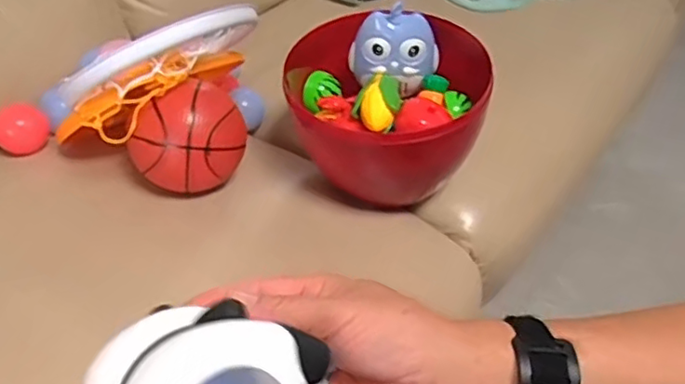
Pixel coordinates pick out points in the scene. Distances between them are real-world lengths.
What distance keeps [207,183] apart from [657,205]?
1.503 m

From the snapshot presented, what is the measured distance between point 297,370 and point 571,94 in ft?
4.211

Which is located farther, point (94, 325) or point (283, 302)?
point (94, 325)

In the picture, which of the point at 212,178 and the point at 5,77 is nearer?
the point at 212,178

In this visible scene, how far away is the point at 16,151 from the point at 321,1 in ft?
1.677

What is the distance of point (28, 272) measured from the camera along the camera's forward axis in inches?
22.90

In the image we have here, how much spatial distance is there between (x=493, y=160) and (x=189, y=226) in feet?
3.737

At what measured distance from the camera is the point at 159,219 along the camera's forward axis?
623mm

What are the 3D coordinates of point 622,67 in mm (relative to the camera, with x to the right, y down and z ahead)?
(618, -276, 1345)

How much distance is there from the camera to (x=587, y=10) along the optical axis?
1132 millimetres

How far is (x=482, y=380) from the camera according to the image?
338 millimetres

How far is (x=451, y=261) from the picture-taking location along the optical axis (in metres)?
0.683

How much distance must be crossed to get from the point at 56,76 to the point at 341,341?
548 millimetres

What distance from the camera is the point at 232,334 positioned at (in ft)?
0.967

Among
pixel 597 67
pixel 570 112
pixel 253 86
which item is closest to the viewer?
pixel 253 86

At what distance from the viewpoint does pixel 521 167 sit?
1.659 meters

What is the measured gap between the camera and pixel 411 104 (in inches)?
24.54

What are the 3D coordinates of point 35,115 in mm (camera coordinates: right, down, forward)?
(-329, -82, 686)

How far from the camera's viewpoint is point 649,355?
0.347 metres

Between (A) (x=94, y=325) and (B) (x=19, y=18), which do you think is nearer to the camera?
(A) (x=94, y=325)

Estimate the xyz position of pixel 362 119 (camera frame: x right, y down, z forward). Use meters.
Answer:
(0.021, -0.074, 0.632)

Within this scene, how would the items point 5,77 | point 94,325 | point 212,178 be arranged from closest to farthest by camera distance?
1. point 94,325
2. point 212,178
3. point 5,77

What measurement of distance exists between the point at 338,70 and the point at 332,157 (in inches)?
5.52
